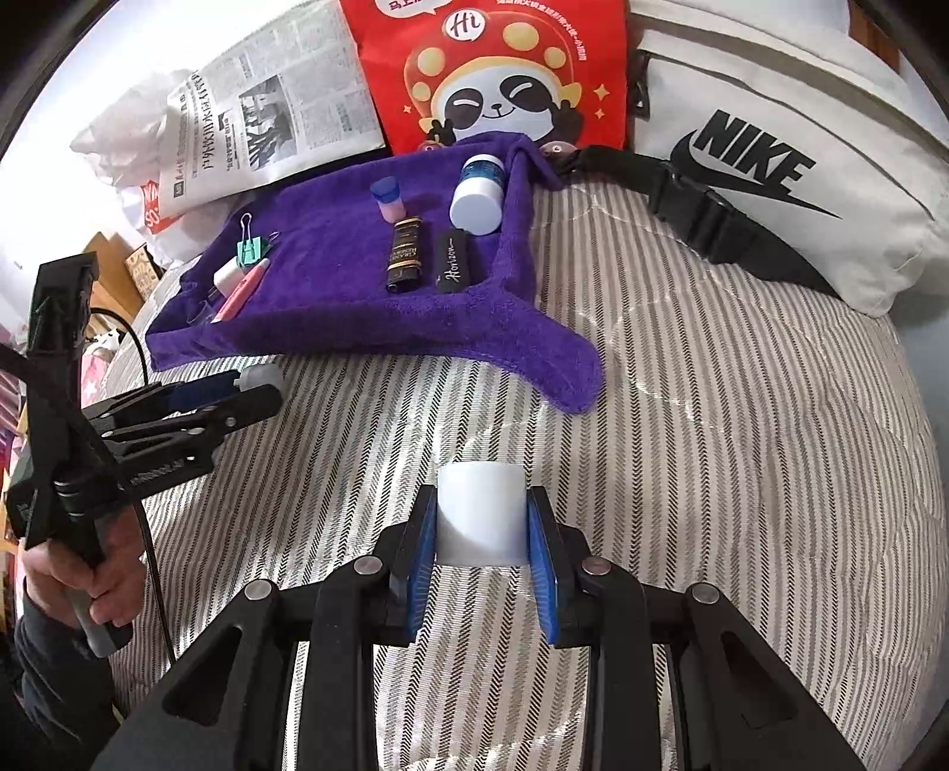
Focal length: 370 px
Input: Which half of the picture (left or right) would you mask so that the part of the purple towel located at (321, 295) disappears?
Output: left
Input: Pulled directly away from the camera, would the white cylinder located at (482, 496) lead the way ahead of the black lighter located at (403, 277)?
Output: no
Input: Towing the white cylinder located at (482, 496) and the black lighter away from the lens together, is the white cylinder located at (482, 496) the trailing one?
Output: yes
